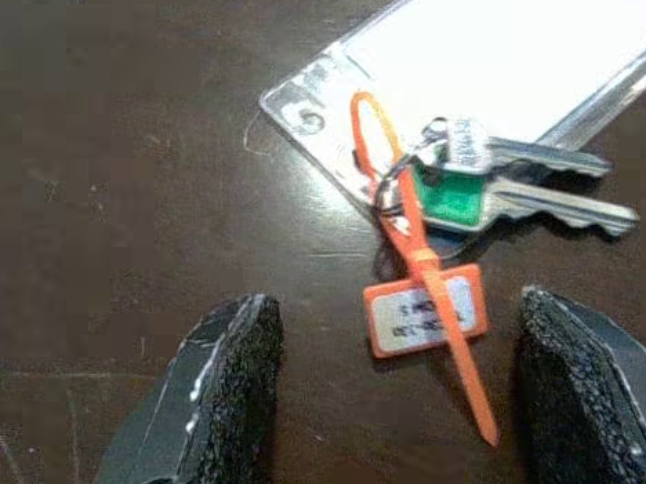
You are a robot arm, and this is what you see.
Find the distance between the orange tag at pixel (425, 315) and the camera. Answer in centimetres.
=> 10.9 centimetres
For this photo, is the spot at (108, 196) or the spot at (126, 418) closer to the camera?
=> the spot at (126, 418)
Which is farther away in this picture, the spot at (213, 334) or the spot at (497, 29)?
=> the spot at (497, 29)
